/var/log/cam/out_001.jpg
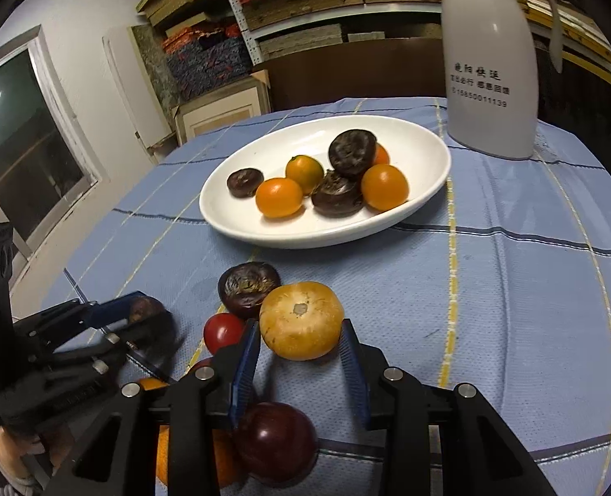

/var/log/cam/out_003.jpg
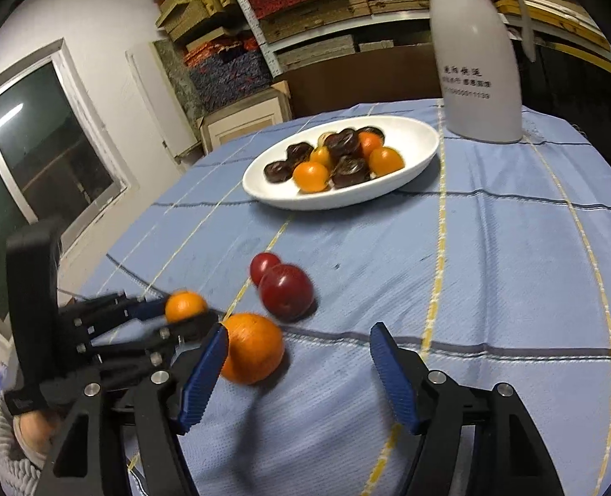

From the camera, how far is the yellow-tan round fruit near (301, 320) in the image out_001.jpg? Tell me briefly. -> Estimated at 110 mm.
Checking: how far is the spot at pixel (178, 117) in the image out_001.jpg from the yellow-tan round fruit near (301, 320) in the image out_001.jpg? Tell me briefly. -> About 1538 mm.
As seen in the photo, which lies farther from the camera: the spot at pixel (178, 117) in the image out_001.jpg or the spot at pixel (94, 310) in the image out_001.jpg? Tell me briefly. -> The spot at pixel (178, 117) in the image out_001.jpg is the farther one.
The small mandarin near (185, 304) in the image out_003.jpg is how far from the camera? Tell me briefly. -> 174 mm or so.
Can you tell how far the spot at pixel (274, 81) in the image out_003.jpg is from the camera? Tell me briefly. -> Close to 1082 mm.
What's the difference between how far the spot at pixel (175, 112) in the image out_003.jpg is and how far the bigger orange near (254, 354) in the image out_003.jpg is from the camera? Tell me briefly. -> About 1124 mm.
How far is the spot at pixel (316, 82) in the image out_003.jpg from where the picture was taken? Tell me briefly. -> It's roughly 1008 mm from the lens.
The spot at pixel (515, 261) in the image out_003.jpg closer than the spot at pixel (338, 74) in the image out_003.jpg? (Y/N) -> Y
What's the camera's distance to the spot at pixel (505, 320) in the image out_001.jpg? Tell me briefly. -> Approximately 112 mm.
